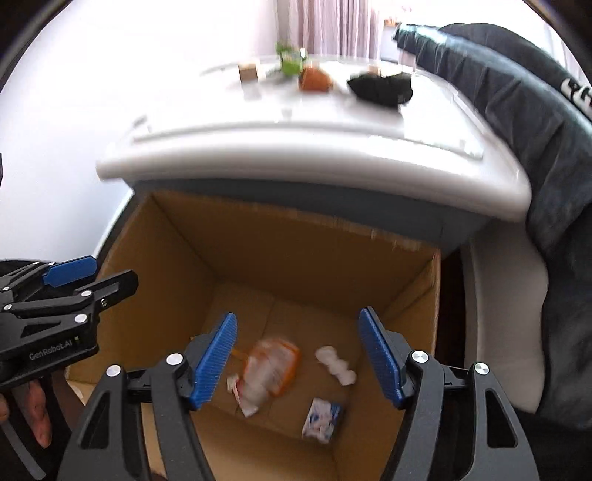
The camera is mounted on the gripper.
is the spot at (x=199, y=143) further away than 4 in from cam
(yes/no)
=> Yes.
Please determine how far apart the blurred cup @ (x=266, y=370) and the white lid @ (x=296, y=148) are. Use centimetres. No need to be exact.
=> Just about 36 cm.
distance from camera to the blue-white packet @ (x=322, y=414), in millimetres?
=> Close to 333 mm.
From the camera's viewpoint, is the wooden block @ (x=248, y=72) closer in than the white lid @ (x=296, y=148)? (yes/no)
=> No.
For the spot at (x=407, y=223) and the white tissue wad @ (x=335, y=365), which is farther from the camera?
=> The white tissue wad @ (x=335, y=365) sits farther back.
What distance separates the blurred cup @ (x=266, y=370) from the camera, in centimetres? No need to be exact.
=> It's roughly 38 cm from the lens.
